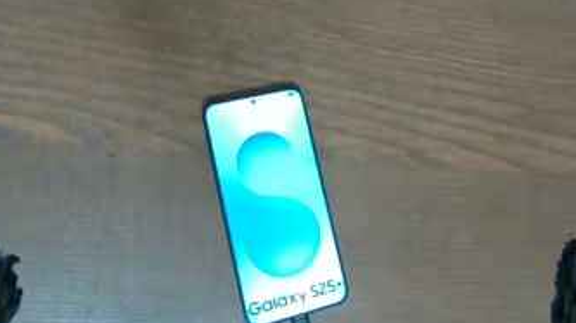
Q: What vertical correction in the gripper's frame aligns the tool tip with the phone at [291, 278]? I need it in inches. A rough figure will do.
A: down 9 in
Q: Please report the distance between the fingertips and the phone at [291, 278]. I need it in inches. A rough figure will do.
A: 12 in
